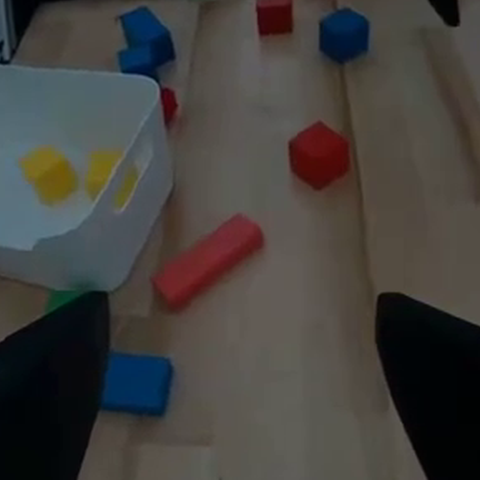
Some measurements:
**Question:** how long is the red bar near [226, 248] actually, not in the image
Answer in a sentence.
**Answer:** I'd put the red bar near [226, 248] at 76 mm.

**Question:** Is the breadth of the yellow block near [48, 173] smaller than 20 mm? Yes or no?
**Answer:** no

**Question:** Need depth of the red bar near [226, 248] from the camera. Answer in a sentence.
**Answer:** The depth is 350 mm.

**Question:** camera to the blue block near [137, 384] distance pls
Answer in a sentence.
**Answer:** I'd say 302 mm.

